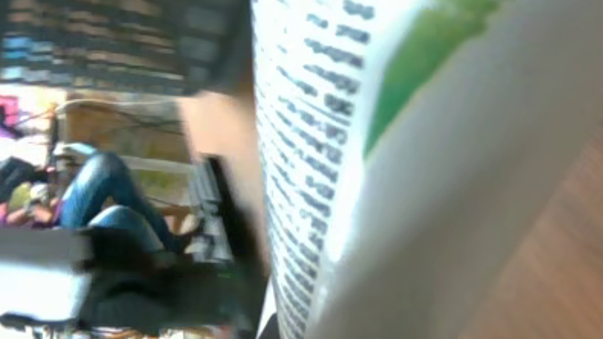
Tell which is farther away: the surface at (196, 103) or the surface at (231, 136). It's the surface at (196, 103).
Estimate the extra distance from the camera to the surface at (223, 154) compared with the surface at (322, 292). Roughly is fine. I'd say 566 millimeters.
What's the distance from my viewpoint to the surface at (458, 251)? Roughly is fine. Estimated at 60 millimeters.
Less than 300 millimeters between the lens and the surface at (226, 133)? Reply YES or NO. NO
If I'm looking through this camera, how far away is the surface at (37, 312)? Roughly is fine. Depth: 416 millimeters.
